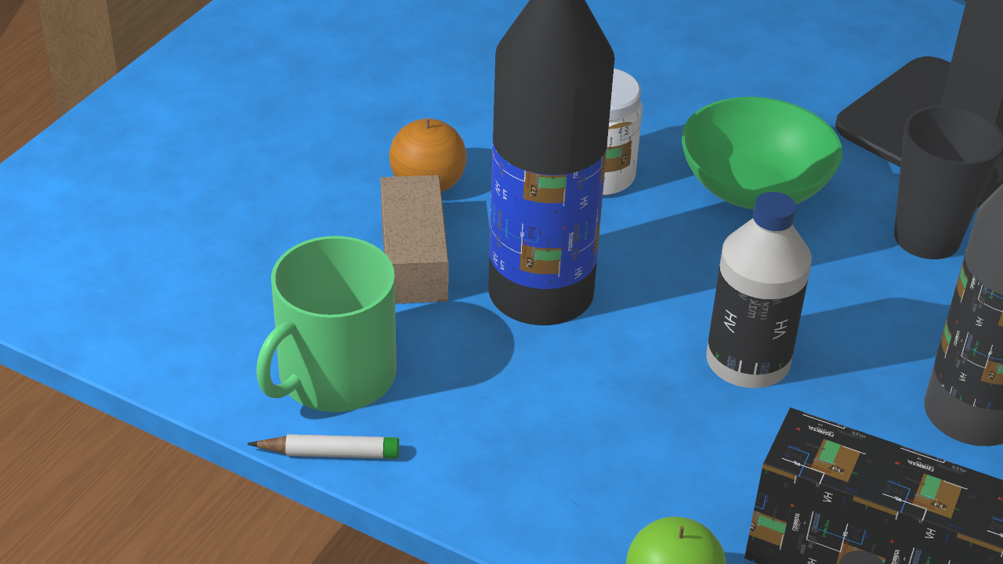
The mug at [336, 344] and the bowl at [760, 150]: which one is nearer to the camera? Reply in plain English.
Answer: The closer one is the mug.
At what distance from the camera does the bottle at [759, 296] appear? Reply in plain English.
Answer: It's roughly 1.24 meters from the lens.
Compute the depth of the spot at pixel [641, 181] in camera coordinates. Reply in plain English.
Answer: It's roughly 1.49 meters from the lens.
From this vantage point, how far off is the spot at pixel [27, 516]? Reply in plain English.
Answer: About 2.09 meters.
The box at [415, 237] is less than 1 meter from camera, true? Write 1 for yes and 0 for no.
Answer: 0
